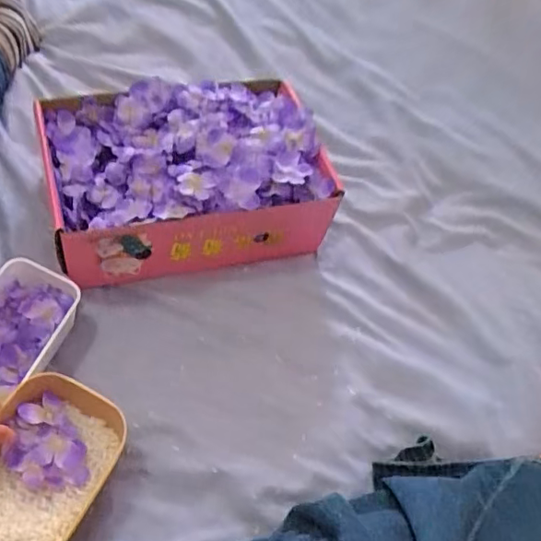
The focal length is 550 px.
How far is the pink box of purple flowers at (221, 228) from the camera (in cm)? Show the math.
Edges: (47, 197), (326, 153)
True size ~ 33.8 cm
Apparent size = sqrt((326 - 47)**2 + (197 - 153)**2) = 282 px
Depth = focal length * true size / apparent size = 550 * 33.8 / 282 = 65.9 cm
